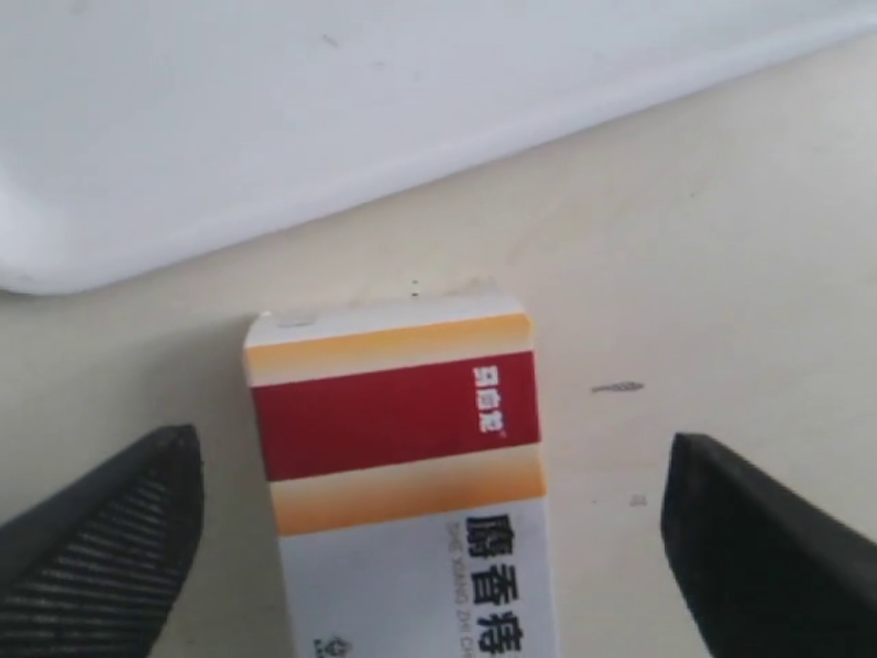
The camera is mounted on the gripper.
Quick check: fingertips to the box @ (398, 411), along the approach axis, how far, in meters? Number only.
0.019

